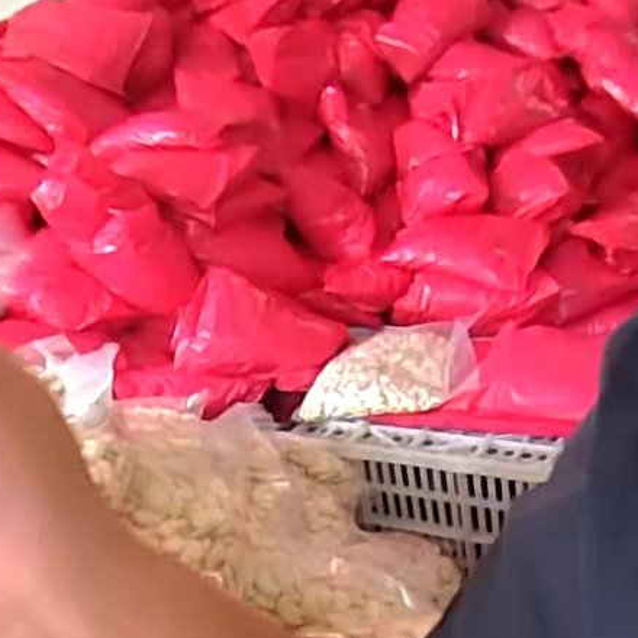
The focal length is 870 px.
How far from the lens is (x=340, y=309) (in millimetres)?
1387

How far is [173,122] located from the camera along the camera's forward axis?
1334 millimetres

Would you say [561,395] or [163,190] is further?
[163,190]

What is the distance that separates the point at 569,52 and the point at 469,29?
0.658ft

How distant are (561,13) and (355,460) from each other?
1076 millimetres

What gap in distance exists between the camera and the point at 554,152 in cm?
142.2

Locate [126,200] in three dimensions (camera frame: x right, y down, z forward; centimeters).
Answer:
(-26.5, -16.3, 124.7)

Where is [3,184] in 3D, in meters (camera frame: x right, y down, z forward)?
(-0.503, -0.213, 1.458)

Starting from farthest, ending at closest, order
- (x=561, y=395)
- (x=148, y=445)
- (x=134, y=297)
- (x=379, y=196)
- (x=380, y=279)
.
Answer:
(x=379, y=196) → (x=380, y=279) → (x=134, y=297) → (x=561, y=395) → (x=148, y=445)

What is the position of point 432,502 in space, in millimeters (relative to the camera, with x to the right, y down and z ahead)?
(135, 217, 1009)

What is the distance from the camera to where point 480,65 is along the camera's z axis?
5.205ft

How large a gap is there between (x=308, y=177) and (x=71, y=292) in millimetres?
389

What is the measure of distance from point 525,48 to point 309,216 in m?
0.630

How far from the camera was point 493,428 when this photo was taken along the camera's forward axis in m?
0.998

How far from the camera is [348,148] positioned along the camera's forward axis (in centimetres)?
154.5

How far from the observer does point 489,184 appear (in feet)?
4.349

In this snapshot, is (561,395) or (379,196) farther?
(379,196)

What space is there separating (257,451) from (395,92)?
1.072 meters

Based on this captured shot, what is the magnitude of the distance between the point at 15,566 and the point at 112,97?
135.0 centimetres

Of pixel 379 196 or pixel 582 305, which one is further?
pixel 379 196

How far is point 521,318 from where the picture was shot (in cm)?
126.8

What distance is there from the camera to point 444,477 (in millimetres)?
972

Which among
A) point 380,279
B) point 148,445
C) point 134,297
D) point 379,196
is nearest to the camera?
point 148,445
